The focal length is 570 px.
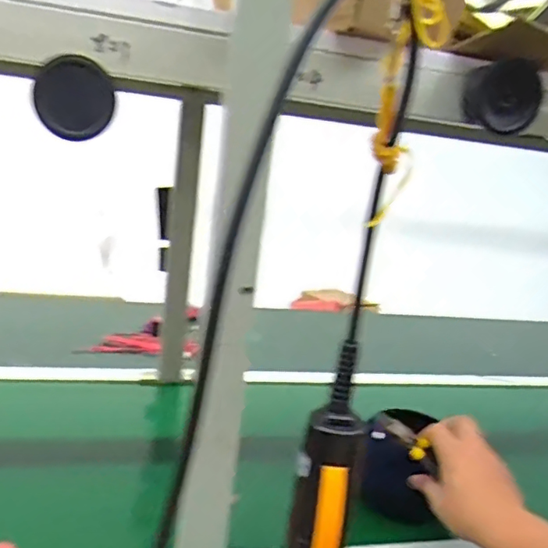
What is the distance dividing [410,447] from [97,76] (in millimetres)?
479

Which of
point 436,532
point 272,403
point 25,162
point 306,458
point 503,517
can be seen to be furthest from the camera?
point 25,162

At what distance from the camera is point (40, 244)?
2.51 metres

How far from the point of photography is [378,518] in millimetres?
655

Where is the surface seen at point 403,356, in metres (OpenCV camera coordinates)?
(0.413, 0.264, 1.826)

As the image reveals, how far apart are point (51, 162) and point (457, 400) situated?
1.90 metres

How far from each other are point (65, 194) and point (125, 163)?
0.32 meters

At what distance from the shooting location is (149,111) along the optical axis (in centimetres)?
200.1

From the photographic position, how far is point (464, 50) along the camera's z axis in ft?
1.66

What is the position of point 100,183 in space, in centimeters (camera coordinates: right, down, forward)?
(-72.4, -37.9, 237.9)

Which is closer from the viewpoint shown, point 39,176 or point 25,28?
point 25,28

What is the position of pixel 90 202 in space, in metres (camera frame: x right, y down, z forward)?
(-0.781, -0.304, 2.425)

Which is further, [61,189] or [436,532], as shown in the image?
[61,189]

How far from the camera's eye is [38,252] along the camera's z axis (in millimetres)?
2525

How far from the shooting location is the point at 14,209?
245.5 cm

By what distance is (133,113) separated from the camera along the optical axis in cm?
204.9

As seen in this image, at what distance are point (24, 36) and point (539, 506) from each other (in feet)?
4.25

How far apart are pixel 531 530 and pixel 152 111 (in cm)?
181.6

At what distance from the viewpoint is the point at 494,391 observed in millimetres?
1164

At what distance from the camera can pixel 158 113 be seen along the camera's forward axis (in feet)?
6.52

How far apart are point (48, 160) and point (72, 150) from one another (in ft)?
0.38

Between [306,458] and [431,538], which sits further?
[431,538]

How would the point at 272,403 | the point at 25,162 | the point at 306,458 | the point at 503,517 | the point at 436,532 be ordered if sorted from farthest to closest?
the point at 25,162 > the point at 272,403 > the point at 436,532 > the point at 503,517 > the point at 306,458
